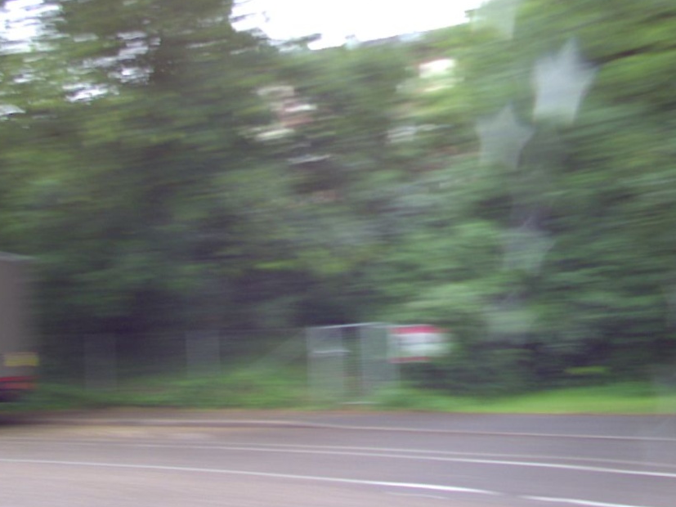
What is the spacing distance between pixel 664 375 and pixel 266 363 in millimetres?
8682

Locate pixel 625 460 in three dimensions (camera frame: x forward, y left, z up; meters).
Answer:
(8.63, -3.13, -2.19)

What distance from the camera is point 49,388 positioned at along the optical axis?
18.3 metres

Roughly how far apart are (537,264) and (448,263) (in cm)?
222

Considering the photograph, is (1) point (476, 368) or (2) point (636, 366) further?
(2) point (636, 366)

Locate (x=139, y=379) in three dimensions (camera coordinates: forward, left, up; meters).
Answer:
(17.78, 4.35, -2.67)

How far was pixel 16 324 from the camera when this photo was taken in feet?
49.0

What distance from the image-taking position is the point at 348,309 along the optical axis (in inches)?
812

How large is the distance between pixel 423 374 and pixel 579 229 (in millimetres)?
6900

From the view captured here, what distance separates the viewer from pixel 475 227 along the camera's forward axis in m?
18.5

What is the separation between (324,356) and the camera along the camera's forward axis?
57.5 feet

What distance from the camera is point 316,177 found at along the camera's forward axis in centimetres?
2012

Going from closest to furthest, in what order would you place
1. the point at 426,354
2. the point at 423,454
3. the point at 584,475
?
the point at 584,475 < the point at 423,454 < the point at 426,354

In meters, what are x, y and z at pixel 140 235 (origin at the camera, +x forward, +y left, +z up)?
(16.78, 4.01, 0.34)

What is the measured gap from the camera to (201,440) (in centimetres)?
1221

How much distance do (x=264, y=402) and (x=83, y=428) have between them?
337cm

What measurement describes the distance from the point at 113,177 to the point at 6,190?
522cm

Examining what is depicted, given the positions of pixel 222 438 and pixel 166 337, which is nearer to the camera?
pixel 222 438

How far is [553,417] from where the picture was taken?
13195mm

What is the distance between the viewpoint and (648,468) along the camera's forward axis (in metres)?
8.01

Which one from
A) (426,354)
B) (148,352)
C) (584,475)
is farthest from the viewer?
(148,352)

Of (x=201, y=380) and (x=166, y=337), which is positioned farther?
(x=166, y=337)

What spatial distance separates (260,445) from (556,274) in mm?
11679
